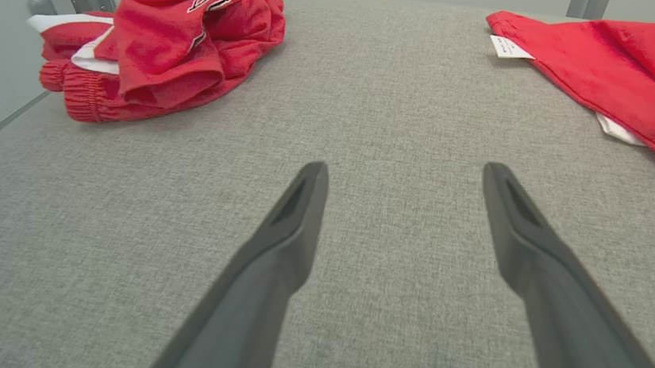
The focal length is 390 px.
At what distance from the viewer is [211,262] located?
19.5 centimetres

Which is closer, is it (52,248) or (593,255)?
(593,255)

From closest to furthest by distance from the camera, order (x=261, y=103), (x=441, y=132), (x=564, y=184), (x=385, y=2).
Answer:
(x=564, y=184)
(x=441, y=132)
(x=261, y=103)
(x=385, y=2)

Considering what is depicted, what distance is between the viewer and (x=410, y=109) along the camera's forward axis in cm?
25.3

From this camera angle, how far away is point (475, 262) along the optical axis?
0.579 ft

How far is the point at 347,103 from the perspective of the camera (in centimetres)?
26.3

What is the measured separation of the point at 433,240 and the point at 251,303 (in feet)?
0.435

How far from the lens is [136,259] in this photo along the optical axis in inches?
7.93

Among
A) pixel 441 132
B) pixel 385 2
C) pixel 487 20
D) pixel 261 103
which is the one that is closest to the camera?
pixel 441 132

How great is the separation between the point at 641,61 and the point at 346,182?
9.98 inches

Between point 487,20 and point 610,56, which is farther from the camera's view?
point 487,20

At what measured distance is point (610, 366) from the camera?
5.3 centimetres

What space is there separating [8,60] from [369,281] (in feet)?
2.783

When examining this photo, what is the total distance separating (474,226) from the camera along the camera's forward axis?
7.42 inches

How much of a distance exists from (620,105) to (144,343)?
294 mm

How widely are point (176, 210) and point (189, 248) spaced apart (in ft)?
0.086

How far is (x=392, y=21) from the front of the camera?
35.6 centimetres

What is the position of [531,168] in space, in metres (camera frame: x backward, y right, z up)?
(-0.207, 0.117, 0.008)

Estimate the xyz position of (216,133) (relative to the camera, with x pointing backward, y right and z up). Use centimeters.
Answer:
(-25.5, -6.9, 3.2)

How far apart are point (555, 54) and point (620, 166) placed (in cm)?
12.4

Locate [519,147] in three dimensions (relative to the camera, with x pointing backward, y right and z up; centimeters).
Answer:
(-21.9, 11.6, 2.2)

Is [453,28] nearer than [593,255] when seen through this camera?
No

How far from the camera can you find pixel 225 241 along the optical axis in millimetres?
201
